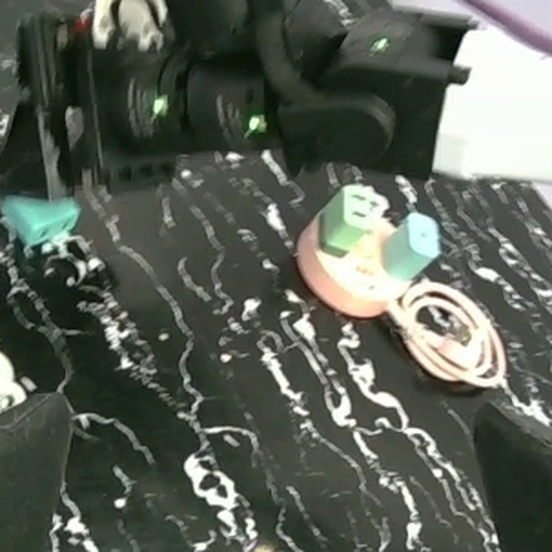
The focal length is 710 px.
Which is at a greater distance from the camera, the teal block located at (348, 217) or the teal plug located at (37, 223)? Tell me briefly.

Probably the teal block.

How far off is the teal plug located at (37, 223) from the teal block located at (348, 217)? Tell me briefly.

Estimated: 23.1 cm.

